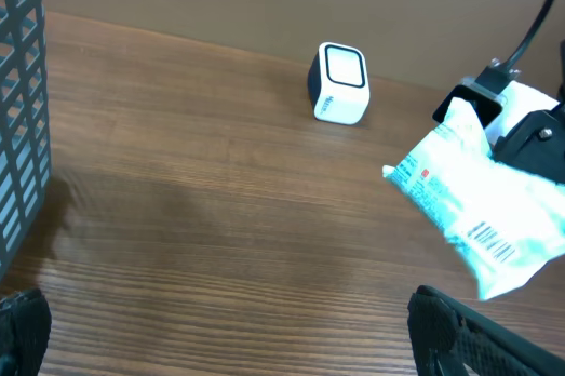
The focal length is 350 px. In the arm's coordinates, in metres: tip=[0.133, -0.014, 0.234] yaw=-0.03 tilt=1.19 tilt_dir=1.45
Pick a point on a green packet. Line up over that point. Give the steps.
Green packet: at (500, 210)
Going straight down, the gripper lands: below the image
Error right in the image ≈ 0.197 m
Error up in the image ≈ 0.104 m
Image right, in the arm's axes = (cos(yaw), sin(yaw)) = (cos(-0.03), sin(-0.03)) = (1.000, -0.030)
Image up, in the arm's axes = (-sin(yaw), cos(yaw)) = (0.030, 1.000)
Move = error right × image right + error up × image up = 0.197 × (1.000, -0.030) + 0.104 × (0.030, 1.000) = (0.200, 0.098) m
New position = tip + move = (0.133, -0.014) + (0.200, 0.098) = (0.333, 0.084) m
Length of the move = √(0.200² + 0.098²) = 0.223 m
Lined up before moving (within 0.02 m)? 0.223 ≥ 0.02, so no
